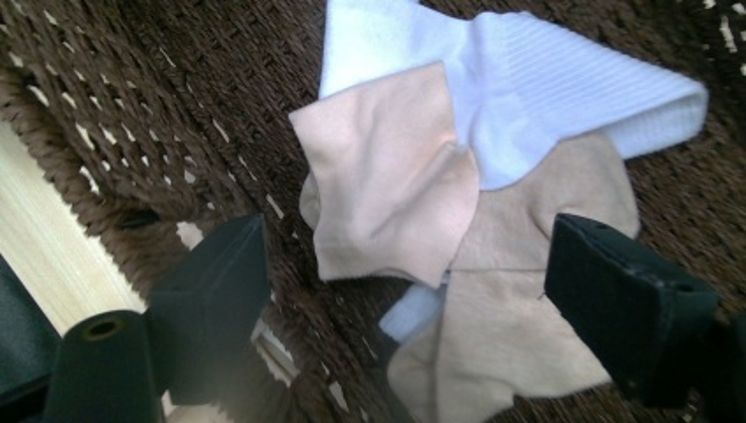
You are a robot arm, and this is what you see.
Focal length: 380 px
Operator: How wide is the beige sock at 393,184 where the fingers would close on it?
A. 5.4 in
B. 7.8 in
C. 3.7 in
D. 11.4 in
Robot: C.
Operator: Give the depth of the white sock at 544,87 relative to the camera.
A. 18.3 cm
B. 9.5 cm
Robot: A.
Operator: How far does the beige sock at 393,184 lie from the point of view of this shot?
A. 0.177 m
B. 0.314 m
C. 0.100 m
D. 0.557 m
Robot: A.
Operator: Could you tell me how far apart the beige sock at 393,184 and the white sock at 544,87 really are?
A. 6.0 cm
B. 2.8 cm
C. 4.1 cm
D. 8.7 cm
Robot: D.
